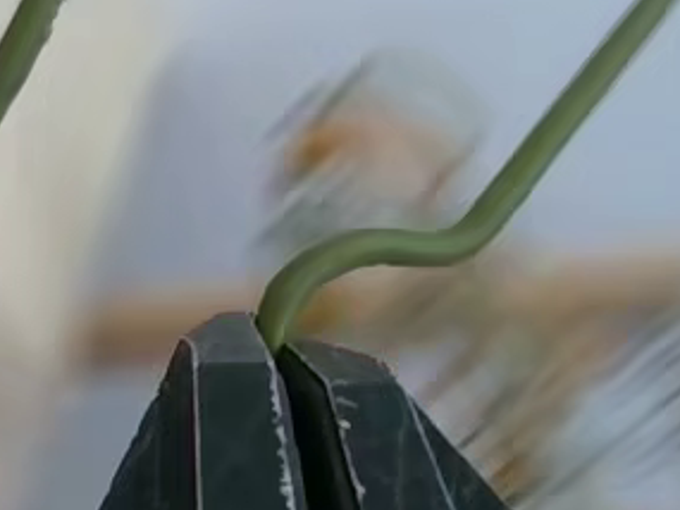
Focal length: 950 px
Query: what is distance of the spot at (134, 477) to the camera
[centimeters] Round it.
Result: 7 centimeters
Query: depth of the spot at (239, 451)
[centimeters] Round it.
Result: 7 centimeters
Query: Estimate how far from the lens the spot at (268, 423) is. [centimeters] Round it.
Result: 7 centimeters
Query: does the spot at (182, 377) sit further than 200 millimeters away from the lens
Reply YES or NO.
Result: NO
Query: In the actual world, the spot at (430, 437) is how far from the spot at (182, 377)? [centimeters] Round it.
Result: 2 centimeters
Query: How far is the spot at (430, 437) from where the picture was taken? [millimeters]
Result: 75 millimeters
